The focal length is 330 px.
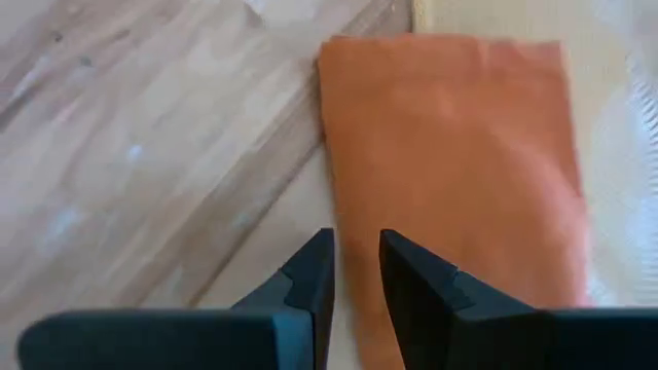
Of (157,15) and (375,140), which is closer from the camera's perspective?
(157,15)

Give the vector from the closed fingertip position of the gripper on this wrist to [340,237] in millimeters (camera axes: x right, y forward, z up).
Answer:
(-7, 10, 1)

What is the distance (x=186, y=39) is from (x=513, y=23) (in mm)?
161

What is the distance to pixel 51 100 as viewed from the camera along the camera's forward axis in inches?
3.48

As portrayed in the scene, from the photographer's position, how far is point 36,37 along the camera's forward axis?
8.8 cm

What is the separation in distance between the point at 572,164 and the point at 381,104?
0.098 m

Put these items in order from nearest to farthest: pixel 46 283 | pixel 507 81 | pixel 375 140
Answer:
pixel 46 283 < pixel 375 140 < pixel 507 81

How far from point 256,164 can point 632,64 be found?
26.3 centimetres

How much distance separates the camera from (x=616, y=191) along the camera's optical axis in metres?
0.197

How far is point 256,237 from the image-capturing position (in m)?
0.108

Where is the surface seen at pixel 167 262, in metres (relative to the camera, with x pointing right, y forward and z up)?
(-0.048, 0.096, -0.022)

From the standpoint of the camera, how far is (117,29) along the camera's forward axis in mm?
97

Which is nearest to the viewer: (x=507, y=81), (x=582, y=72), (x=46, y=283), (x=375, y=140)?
(x=46, y=283)

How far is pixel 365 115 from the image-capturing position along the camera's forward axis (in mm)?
127

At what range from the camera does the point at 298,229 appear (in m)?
0.114

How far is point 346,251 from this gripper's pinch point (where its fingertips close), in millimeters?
11

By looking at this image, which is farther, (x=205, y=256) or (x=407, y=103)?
(x=407, y=103)

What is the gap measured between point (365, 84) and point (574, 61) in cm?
14.8

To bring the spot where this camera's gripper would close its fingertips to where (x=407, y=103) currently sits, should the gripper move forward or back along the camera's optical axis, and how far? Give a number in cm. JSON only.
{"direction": "forward", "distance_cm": 2.3}

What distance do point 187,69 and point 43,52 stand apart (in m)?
0.036

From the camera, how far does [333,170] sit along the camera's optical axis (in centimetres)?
12.2

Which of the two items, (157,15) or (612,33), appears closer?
(157,15)

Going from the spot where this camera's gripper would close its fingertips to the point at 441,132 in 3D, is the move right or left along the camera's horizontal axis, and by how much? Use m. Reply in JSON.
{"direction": "right", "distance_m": 0.035}

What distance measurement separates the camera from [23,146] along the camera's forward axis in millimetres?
85

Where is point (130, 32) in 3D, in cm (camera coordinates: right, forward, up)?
(-6.0, 9.8, 4.6)

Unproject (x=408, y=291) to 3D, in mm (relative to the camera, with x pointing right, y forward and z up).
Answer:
(19, 82, -25)

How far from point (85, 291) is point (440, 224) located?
0.383 feet
